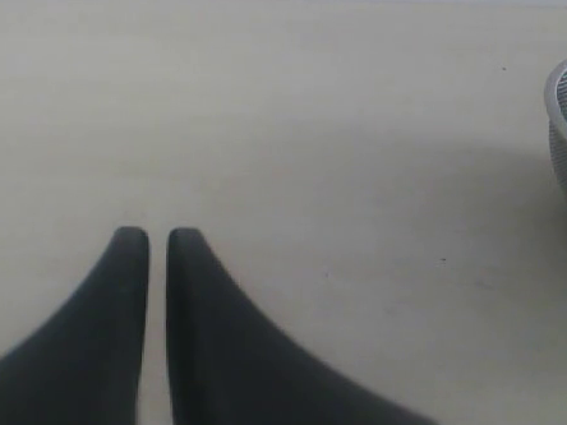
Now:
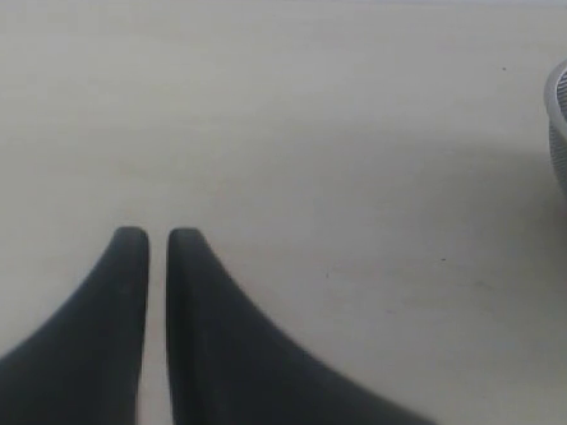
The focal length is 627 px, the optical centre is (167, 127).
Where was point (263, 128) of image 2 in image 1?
[263, 128]
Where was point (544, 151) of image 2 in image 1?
[544, 151]
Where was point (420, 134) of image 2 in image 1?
[420, 134]
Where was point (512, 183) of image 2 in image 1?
[512, 183]
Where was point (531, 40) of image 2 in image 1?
[531, 40]
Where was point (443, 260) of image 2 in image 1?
[443, 260]
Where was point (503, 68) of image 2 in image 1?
[503, 68]
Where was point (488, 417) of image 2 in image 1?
[487, 417]
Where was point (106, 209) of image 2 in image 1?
[105, 209]
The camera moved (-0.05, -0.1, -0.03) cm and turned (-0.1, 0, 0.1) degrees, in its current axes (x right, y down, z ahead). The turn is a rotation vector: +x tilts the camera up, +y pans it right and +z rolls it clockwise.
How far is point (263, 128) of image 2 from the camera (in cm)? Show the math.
In image 1: (263, 128)
Lens distortion: small
Without the rotation = (263, 128) rotated by (0.1, 0, -0.1) degrees = (263, 127)
Parallax in y = 127 - 128 = -1 px, too small to triangulate
Depth ≈ 46.9 cm
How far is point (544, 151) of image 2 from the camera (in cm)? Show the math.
In image 1: (544, 151)
Lens distortion: small
Without the rotation = (544, 151) rotated by (0.1, 0, -0.1) degrees = (544, 149)
Parallax in y = 149 - 151 = -2 px, too small to triangulate
Depth ≈ 44.3 cm
